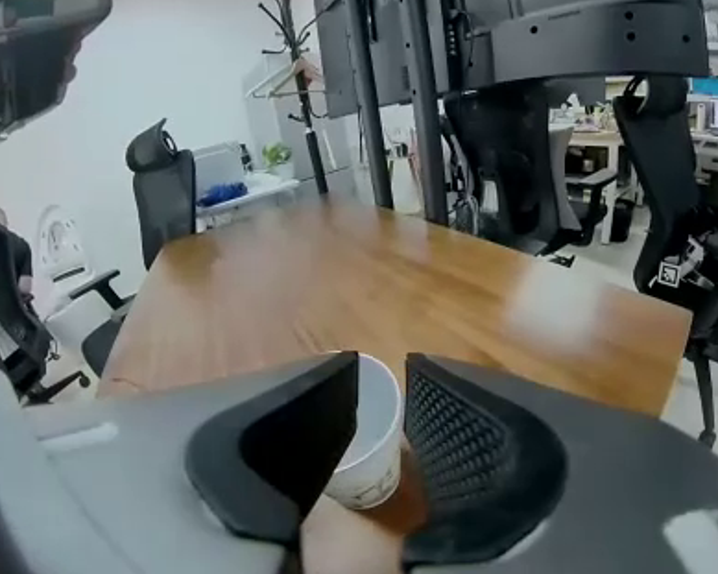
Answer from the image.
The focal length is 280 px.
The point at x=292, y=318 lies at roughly 34.0 centimetres from the camera.
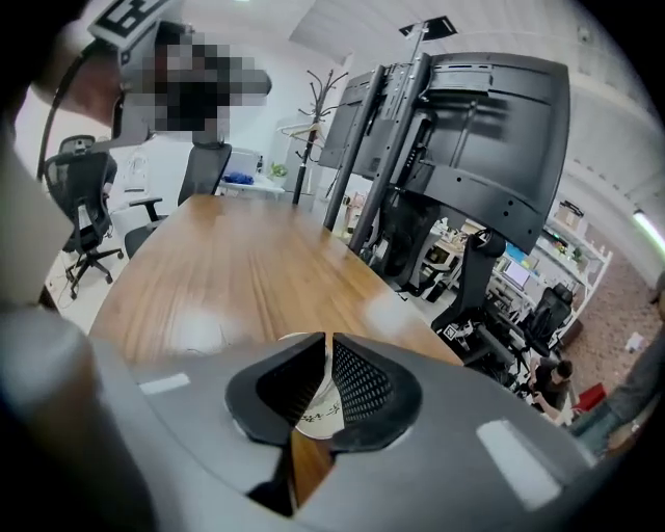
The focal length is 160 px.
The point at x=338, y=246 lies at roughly 51.0 centimetres from the camera.
